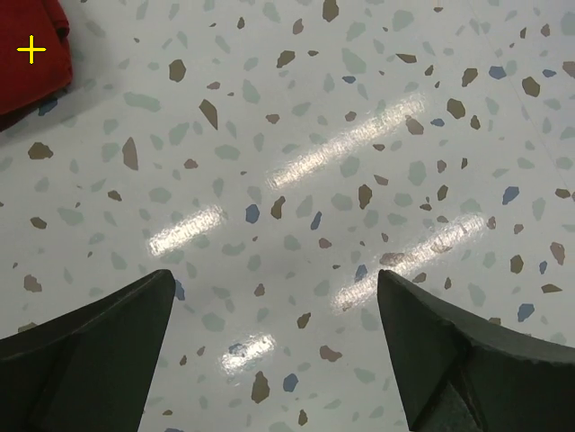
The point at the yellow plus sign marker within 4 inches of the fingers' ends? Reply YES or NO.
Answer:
NO
